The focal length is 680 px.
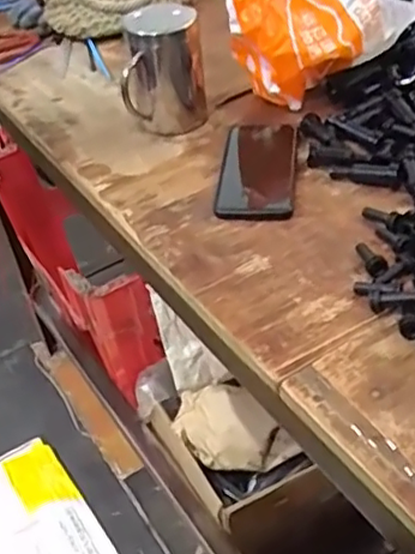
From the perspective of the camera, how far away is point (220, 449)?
100.1 cm

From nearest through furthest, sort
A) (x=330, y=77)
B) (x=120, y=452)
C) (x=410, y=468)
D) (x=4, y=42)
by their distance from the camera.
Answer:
(x=410, y=468) → (x=330, y=77) → (x=4, y=42) → (x=120, y=452)

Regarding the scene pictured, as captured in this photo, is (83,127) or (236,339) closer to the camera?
(236,339)

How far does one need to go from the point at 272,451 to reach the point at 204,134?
50.9 cm

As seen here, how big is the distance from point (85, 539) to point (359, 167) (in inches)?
33.47

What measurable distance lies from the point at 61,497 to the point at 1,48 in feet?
2.53

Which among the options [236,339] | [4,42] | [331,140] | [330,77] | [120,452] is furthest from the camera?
[120,452]

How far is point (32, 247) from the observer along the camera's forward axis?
129.2 centimetres

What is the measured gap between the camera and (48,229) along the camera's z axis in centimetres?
126.9

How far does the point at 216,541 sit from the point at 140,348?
0.36 metres

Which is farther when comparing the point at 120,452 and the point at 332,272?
the point at 120,452

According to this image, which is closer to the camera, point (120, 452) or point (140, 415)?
point (140, 415)

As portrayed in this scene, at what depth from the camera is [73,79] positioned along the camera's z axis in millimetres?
871

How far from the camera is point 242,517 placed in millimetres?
975

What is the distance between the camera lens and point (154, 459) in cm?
114.4

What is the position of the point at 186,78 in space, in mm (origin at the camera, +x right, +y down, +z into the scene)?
(-23, -217, 738)

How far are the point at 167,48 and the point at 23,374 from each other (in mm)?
942

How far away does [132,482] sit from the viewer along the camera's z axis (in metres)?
1.24

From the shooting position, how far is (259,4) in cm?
67.1

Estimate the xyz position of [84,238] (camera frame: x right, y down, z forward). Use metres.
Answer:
(-0.242, -0.077, 1.339)

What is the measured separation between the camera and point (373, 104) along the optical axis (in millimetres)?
725

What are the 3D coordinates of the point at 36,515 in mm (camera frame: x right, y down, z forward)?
(-304, 423, 1211)

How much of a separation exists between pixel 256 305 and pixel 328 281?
0.210 feet
